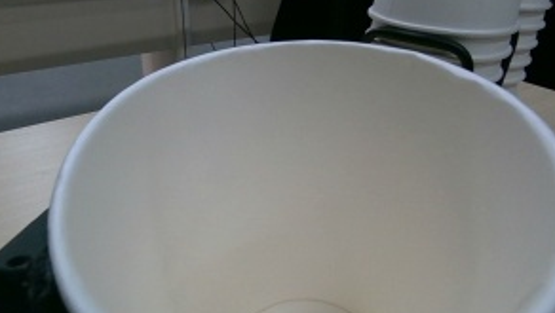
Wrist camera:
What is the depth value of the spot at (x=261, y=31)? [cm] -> 187.8 centimeters
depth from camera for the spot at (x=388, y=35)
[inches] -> 9.9 inches
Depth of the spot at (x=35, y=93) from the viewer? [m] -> 1.882 meters
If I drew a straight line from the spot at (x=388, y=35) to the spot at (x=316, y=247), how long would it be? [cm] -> 15.3 centimeters
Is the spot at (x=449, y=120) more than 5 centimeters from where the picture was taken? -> yes
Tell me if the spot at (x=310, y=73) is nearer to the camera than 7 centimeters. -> no
